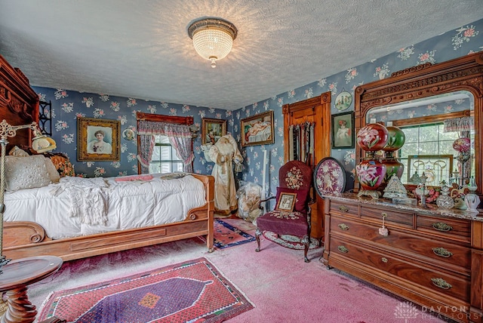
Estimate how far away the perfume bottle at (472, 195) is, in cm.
169.2
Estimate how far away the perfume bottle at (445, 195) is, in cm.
184.0
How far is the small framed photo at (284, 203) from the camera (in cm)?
320.7
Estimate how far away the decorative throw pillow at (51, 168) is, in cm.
267.0
